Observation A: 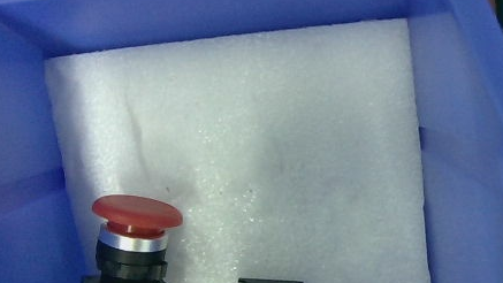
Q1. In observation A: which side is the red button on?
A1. left

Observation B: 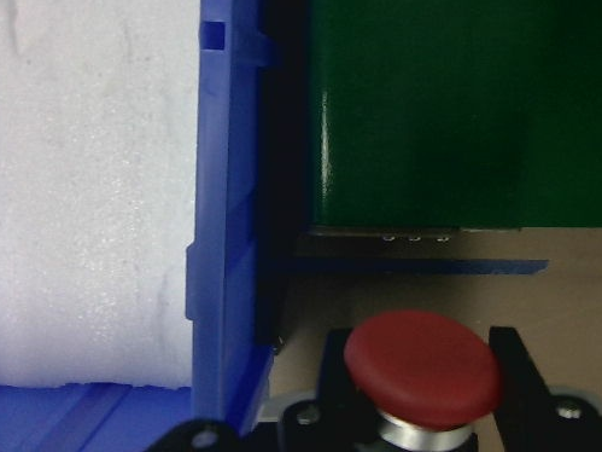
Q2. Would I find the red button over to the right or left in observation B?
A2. right

